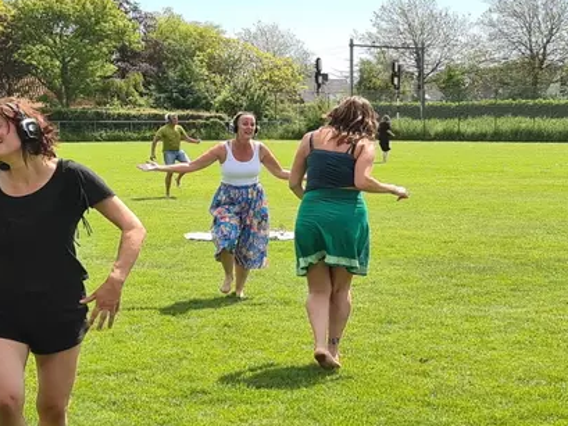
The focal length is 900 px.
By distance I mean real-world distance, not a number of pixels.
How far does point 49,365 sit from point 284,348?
10.4ft

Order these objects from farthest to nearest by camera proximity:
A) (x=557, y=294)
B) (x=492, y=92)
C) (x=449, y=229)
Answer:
(x=492, y=92)
(x=449, y=229)
(x=557, y=294)

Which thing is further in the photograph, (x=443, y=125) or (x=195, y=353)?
(x=443, y=125)

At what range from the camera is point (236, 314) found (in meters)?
8.21

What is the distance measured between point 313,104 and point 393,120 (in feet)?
20.2

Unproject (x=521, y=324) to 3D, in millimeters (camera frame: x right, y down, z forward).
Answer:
(2026, 949, 7829)

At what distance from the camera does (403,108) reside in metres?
71.4

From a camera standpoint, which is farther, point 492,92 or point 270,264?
point 492,92

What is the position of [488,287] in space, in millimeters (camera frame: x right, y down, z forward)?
(2114, 777, 9485)

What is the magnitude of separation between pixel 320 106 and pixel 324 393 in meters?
57.5

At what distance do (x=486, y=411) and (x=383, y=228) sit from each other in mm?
8940

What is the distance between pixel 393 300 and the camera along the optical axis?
348 inches

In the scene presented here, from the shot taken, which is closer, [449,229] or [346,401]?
[346,401]

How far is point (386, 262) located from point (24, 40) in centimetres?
6335

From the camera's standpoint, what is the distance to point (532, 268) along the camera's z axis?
10.7 metres

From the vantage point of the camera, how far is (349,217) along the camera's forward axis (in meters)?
6.25

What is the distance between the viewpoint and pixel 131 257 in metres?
4.04

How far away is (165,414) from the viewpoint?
17.7 ft

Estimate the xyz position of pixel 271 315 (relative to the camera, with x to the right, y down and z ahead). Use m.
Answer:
(-0.11, 0.93, 8.17)

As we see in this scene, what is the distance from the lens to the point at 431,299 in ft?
29.3

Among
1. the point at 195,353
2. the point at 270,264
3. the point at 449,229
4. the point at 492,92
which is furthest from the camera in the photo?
the point at 492,92

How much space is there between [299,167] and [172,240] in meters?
6.71

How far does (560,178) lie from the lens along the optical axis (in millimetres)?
24913
